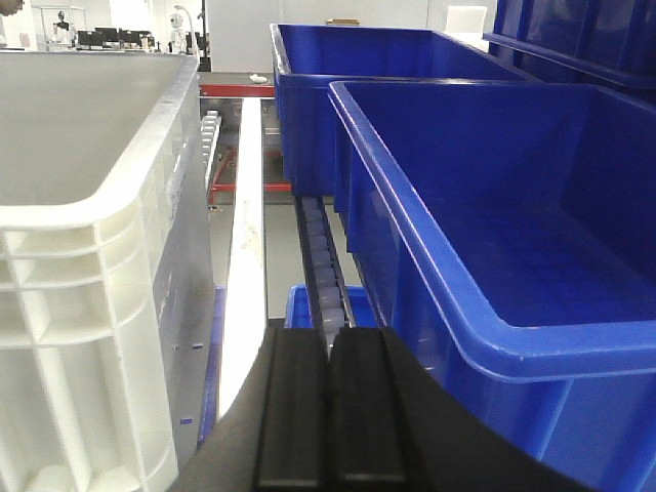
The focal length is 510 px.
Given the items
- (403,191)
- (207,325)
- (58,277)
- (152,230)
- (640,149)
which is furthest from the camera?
(640,149)

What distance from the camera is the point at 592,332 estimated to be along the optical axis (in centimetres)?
20.6

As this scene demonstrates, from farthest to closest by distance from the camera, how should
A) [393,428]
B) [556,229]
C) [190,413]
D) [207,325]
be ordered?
[556,229] → [207,325] → [190,413] → [393,428]

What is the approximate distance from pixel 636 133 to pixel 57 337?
60.6 cm

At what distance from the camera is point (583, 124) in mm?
654

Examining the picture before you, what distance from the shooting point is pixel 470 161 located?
0.663 metres

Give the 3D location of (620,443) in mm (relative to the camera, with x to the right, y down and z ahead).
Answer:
(146, 106, 250)

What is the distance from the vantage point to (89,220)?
18.1 centimetres

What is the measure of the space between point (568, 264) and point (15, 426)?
536mm

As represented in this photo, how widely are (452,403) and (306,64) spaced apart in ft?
3.324

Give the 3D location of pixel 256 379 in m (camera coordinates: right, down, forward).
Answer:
(-0.013, 0.028, 0.094)

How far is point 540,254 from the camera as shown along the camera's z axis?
22.99 inches

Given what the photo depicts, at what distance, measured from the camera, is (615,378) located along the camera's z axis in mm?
223

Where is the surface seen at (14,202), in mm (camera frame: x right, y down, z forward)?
(-266, -24, 432)

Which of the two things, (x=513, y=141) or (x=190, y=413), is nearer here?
(x=190, y=413)

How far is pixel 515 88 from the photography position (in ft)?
2.058

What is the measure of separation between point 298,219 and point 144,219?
46.7 centimetres

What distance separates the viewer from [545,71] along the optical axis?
815 mm

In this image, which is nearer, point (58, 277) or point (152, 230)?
point (58, 277)

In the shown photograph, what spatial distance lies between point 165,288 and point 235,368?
10.2 centimetres

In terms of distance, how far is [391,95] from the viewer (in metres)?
0.613

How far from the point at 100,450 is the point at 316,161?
1.687ft

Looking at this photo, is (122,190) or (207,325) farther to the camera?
(207,325)
